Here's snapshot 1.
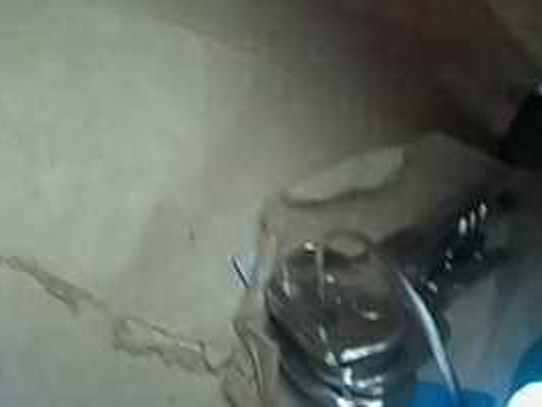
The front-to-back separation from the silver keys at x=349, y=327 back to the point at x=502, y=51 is 21 millimetres.
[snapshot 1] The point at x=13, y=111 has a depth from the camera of 135 millimetres.
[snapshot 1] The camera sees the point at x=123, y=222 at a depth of 139 millimetres.
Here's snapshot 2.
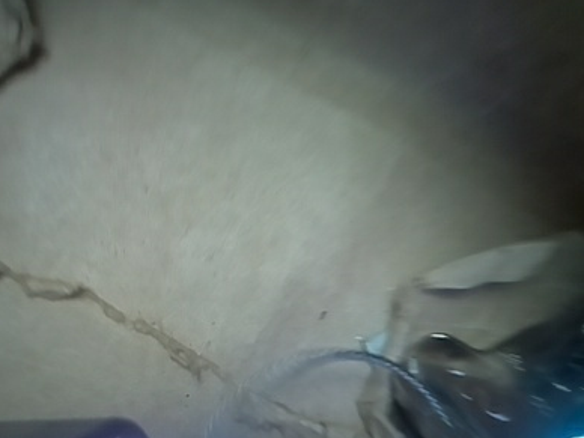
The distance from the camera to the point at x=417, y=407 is 94 millimetres.
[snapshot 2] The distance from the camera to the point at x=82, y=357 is 96 millimetres.
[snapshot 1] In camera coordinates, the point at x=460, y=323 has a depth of 144 millimetres.
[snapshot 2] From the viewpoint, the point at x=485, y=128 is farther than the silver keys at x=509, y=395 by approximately 22 millimetres.
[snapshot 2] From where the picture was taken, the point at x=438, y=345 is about 99 millimetres away.
